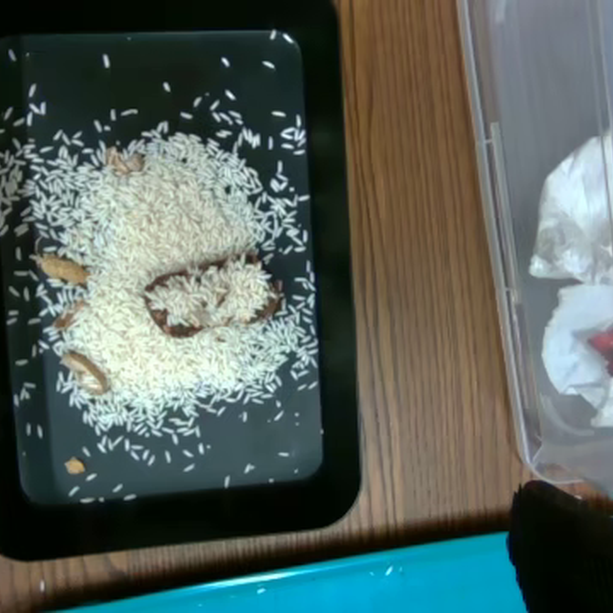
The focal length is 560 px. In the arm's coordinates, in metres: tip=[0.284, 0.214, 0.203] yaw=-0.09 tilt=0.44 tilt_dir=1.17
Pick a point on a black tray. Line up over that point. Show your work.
Black tray: at (11, 45)
Going straight down, the gripper lands at: (192, 357)
Offset right in the picture ≈ -0.095 m
Offset up in the picture ≈ 0.162 m
Picture right, in the arm's axes = (cos(yaw), sin(yaw)) = (cos(-0.09), sin(-0.09)) = (0.996, -0.090)
Picture up, in the arm's axes = (-sin(yaw), cos(yaw)) = (0.090, 0.996)
Move = offset right · picture right + offset up · picture up = -0.095 · (0.996, -0.090) + 0.162 · (0.090, 0.996) = (-0.080, 0.170) m
Goal = tip + move = (0.284, 0.214) + (-0.080, 0.170) = (0.204, 0.384) m
Distance to move = √((-0.080)² + 0.170²) = 0.188 m
Lined up before moving (within 0.02 m)? 0.188 ≥ 0.02, so no
